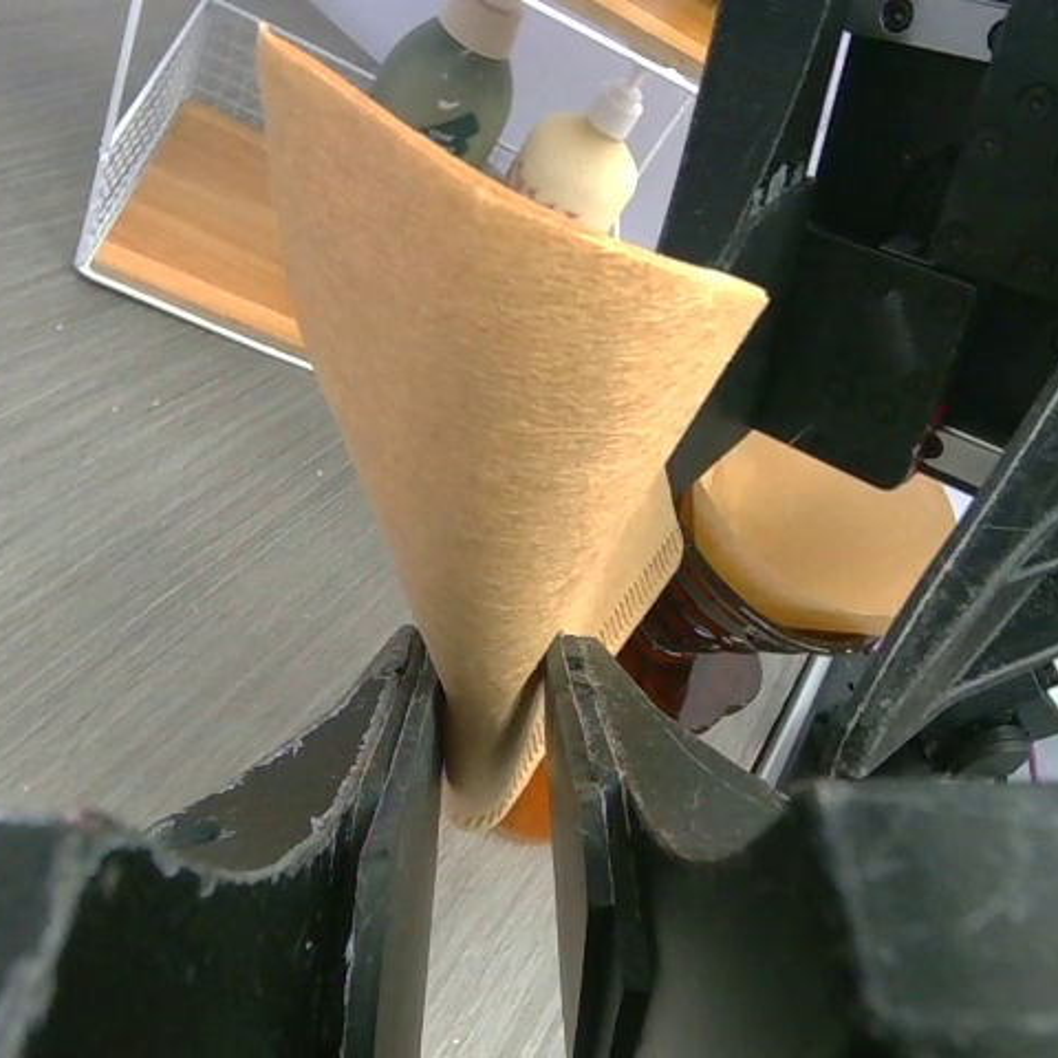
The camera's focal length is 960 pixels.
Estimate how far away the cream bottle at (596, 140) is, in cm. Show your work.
Actual size ~ 6.0 cm
Endpoints: (551, 115), (634, 161)
Size in pixels = sqrt((634 - 551)**2 + (161 - 115)**2) = 95 px
Distance = focal length * actual size / size in pixels = 960 * 6.0 / 95 = 60.6 cm
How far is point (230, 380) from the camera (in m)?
0.530
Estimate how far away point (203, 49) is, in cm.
62.2
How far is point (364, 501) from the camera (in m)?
0.527
